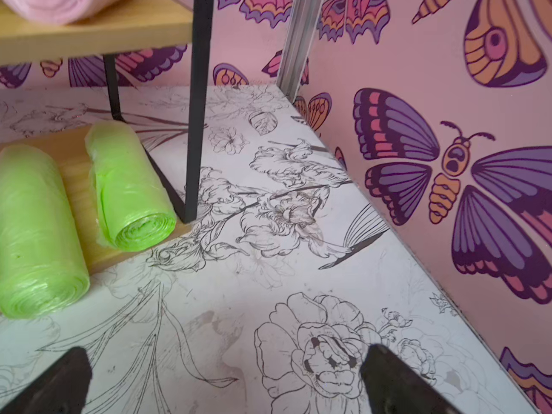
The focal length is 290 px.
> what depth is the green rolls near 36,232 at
About 17.7 centimetres
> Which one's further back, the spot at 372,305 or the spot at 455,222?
The spot at 455,222
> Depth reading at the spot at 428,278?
About 31.1 centimetres
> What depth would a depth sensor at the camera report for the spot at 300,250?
About 29.4 centimetres
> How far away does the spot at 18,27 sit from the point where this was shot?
About 10.7 centimetres
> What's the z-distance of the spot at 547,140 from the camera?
About 26.6 centimetres
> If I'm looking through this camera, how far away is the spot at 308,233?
About 31.2 centimetres
